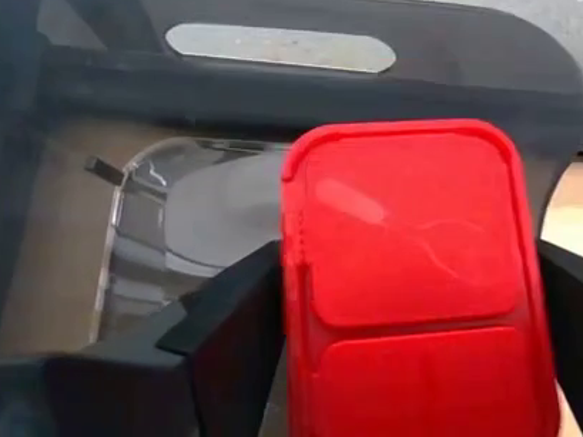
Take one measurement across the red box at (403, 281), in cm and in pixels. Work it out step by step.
Real span ≈ 4.6 cm
Edge pixels: (284, 287), (539, 276)
Span in the image = √((539 - 284)² + (287 - 276)²) = 255 px
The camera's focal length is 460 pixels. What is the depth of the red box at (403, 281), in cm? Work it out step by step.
Distance = focal length · real span / span in the image = 460 · 4.6 / 255 = 8.3 cm
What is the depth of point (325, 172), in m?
0.087
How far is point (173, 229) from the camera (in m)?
0.156
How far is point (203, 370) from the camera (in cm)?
6.3
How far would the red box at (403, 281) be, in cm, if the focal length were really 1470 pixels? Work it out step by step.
Distance = focal length · real span / span in the image = 1470 · 4.6 / 255 = 26.5 cm
